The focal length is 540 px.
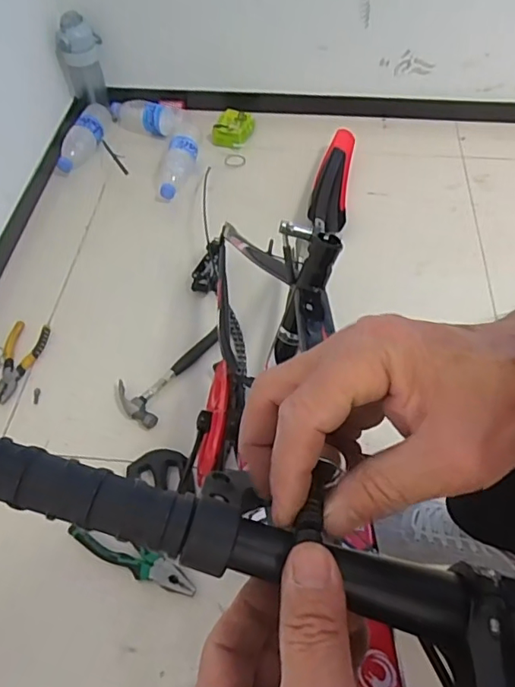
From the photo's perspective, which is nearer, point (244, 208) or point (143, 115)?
point (244, 208)

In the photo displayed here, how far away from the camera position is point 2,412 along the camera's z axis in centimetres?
84.2

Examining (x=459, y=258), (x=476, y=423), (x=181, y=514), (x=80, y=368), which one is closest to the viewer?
(x=476, y=423)

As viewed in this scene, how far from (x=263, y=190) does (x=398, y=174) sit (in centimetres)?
29.4

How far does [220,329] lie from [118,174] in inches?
21.30

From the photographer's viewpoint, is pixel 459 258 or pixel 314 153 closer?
pixel 459 258

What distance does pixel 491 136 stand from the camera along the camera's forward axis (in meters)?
1.25

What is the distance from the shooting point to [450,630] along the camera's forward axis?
228 mm

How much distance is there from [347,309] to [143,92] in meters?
0.71

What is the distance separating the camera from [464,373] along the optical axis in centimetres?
21.2

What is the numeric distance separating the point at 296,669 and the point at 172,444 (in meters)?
0.66

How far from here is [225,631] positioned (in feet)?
0.76

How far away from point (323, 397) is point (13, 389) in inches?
30.27

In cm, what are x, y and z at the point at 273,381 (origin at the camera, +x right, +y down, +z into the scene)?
(0.8, 1.8, 25.5)

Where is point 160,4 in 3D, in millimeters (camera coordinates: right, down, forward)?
(-208, -727, 1166)

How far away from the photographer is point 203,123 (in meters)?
1.24

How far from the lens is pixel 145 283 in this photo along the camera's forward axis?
3.229 feet

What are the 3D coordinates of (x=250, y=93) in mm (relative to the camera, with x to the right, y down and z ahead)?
(-17, -572, 1245)

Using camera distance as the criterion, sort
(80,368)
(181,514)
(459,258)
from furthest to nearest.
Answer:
(459,258) > (80,368) > (181,514)

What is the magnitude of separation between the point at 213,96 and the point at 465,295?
72.2 cm

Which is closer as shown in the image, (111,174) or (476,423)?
(476,423)

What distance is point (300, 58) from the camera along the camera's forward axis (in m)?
1.19

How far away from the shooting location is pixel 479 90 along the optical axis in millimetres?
1206
